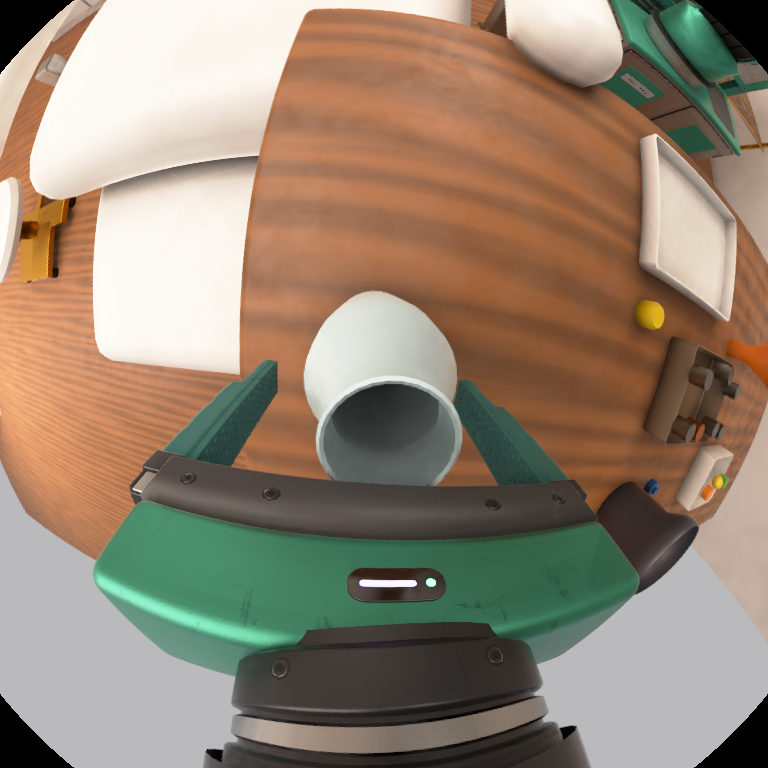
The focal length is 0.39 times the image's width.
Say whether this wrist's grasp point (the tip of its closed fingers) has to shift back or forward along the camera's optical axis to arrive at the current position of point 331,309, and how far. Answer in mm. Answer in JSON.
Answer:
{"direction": "forward", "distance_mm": 31}

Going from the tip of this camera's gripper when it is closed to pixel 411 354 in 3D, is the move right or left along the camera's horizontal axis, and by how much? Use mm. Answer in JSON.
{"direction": "right", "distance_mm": 20}

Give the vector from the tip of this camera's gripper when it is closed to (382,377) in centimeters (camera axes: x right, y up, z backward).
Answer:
(1.1, 0.3, 13.6)

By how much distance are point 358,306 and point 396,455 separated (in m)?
0.061

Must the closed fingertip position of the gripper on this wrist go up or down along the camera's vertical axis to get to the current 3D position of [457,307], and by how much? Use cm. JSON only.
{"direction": "up", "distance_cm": 6.7}

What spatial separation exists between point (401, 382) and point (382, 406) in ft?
0.364

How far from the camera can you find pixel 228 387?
0.473ft

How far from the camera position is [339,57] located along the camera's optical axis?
152 mm

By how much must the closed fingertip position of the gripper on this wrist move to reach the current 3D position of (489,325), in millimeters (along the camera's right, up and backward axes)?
(105, 53, -43)

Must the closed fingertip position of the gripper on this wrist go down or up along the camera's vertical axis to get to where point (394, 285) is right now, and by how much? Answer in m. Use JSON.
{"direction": "up", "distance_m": 0.082}

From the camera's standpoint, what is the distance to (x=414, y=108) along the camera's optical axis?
0.179m

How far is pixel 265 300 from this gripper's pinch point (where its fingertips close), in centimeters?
11.8

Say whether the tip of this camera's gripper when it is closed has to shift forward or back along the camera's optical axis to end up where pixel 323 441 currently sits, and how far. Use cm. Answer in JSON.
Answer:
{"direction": "back", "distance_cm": 13.1}

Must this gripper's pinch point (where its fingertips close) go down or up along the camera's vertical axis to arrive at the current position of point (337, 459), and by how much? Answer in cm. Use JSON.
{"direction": "down", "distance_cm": 2.2}

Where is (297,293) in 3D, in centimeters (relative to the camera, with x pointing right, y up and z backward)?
(-7.2, 7.5, -23.3)

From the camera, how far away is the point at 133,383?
40.39 inches

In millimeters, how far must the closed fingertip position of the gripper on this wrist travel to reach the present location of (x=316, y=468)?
133

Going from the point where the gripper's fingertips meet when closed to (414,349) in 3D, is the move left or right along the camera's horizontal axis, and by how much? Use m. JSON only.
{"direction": "right", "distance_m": 0.021}

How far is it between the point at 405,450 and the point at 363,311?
0.056 m

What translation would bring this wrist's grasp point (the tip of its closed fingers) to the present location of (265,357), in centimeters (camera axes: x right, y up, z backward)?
(-9.4, 2.5, -4.1)
